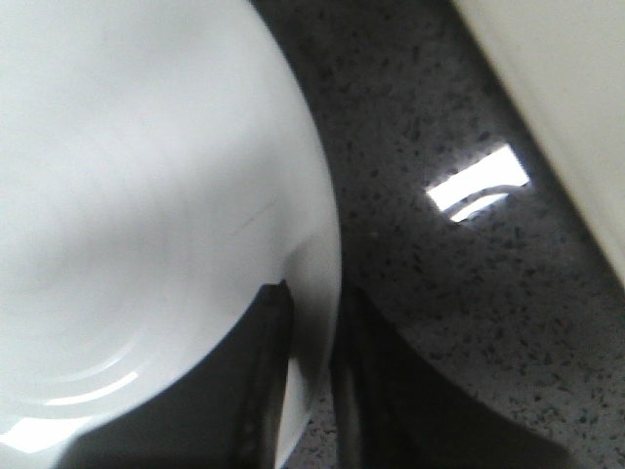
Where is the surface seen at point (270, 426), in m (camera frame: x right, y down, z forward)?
(-0.008, 0.039, 0.087)

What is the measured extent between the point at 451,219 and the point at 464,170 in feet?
0.040

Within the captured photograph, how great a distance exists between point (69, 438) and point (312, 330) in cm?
8.4

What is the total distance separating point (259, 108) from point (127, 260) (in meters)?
0.055

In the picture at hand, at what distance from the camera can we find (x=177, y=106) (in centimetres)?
12.1

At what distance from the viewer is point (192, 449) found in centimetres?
5.5

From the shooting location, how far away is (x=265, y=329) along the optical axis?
9.4 centimetres

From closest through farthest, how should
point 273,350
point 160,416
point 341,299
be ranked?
1. point 160,416
2. point 273,350
3. point 341,299

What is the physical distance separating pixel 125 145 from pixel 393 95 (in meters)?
0.069

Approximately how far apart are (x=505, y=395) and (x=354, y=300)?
0.049m

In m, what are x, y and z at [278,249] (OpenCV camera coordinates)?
(-0.009, 0.010, 0.125)

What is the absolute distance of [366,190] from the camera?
118mm

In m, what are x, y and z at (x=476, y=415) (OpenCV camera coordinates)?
(0.023, 0.028, 0.067)

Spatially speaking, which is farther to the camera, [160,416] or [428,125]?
[428,125]

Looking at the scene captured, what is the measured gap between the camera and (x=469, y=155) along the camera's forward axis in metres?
0.113

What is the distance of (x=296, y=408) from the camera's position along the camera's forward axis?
132 mm

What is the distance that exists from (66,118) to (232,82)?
4.5cm

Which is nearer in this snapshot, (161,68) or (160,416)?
(160,416)

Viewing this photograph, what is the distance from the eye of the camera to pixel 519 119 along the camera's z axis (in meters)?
0.110

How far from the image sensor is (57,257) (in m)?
0.133

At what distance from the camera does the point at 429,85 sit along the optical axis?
112mm

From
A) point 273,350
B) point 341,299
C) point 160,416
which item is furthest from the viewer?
point 341,299

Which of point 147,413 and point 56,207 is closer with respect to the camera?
point 147,413
